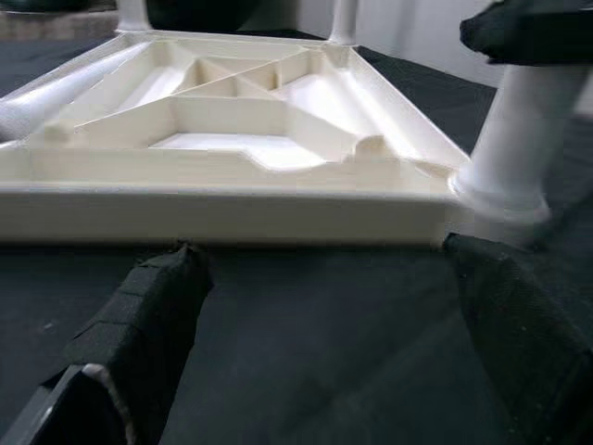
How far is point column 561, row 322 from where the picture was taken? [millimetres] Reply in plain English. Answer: The distance between the lens and point column 561, row 322 is 63 millimetres.
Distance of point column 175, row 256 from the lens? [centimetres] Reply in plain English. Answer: Point column 175, row 256 is at a depth of 8.6 centimetres.
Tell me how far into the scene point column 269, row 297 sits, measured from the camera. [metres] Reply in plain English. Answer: Point column 269, row 297 has a depth from the camera of 0.172 metres.
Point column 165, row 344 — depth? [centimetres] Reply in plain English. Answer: Point column 165, row 344 sits 7.3 centimetres from the camera.
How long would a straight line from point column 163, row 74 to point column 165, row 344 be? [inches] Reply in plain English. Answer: The estimated distance from point column 165, row 344 to point column 163, row 74 is 17.2 inches.
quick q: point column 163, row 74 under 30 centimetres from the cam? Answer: no
